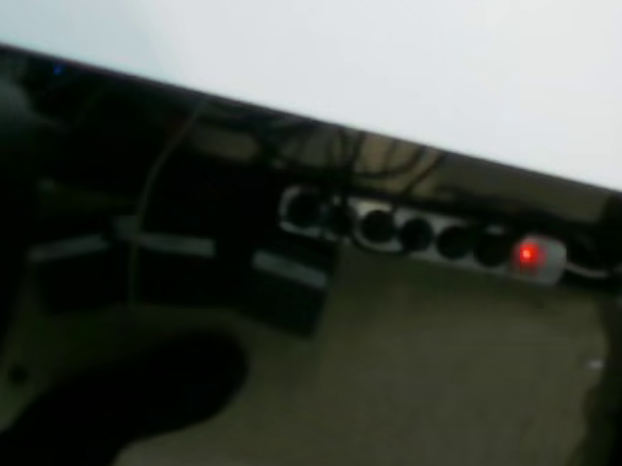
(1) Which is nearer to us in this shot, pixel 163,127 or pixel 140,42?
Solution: pixel 140,42
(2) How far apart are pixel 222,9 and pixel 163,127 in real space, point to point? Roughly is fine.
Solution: 791 mm
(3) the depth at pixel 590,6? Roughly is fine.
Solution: 169 mm
